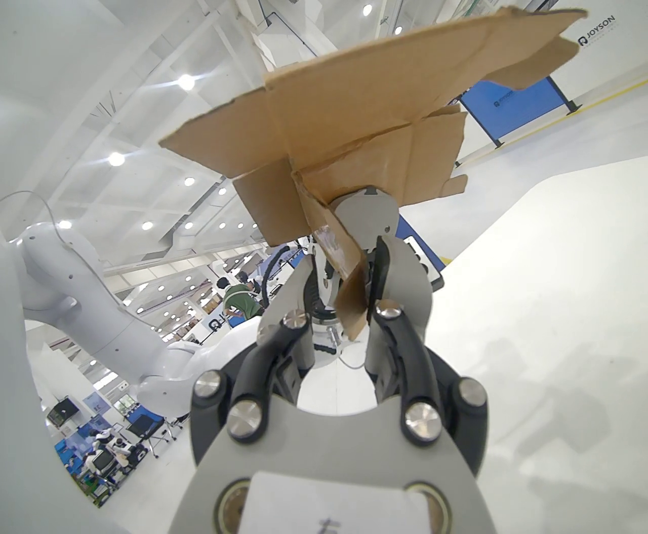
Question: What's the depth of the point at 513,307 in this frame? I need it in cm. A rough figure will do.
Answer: 38 centimetres

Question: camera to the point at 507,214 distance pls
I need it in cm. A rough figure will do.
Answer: 64 centimetres

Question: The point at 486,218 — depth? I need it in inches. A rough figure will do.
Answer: 97 inches

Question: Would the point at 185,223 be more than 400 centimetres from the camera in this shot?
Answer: yes

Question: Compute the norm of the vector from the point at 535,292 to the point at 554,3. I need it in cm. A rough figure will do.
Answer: 386 centimetres

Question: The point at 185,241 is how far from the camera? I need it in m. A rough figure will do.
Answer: 6.20 metres

